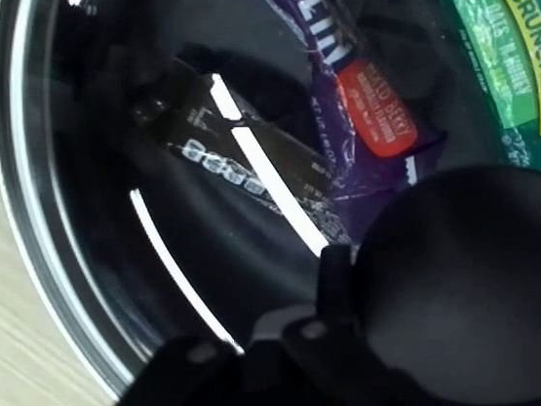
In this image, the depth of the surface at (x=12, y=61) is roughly 22.5 centimetres.
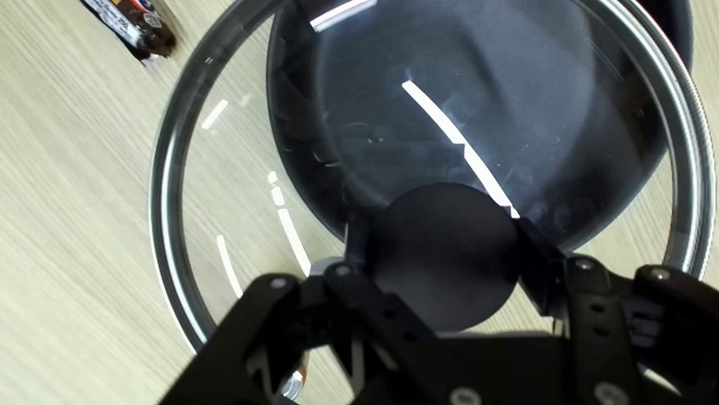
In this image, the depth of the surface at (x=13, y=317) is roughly 39.0 centimetres.
